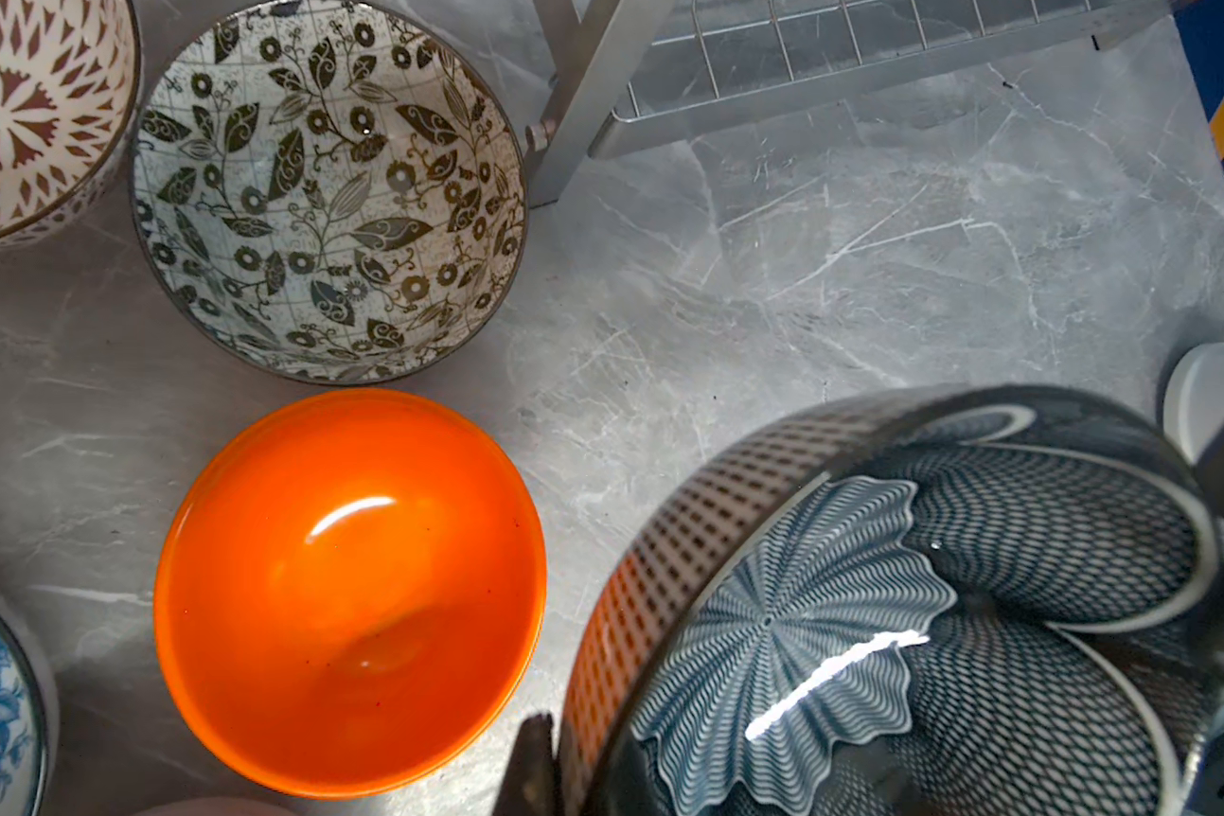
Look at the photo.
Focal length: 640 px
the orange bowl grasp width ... 11.0 cm
